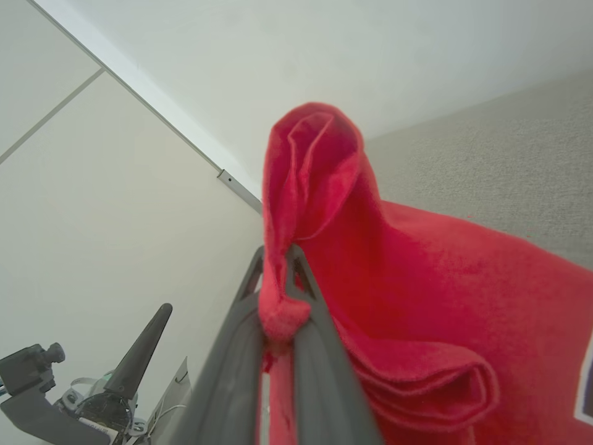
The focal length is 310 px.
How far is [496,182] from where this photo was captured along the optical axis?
199 mm

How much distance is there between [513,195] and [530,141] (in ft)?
0.141

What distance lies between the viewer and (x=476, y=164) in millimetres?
218

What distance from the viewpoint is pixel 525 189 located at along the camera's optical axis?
0.184 meters

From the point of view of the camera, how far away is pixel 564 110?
19.3 cm

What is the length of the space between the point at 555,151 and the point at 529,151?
14 mm

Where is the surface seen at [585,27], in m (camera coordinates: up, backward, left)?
(0.148, -0.221, -0.220)

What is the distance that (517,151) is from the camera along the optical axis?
0.201 m

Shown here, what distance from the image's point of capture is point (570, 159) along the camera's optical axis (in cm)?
17.5

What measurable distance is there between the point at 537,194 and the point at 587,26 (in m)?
0.162

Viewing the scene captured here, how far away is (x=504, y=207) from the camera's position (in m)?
0.187

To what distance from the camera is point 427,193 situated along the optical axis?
0.767ft

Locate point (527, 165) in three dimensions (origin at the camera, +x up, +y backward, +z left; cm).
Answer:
(3.6, -19.1, -14.5)

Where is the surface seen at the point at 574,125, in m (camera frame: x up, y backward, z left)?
(0.059, -0.183, -0.170)

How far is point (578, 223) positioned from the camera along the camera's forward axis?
156 mm
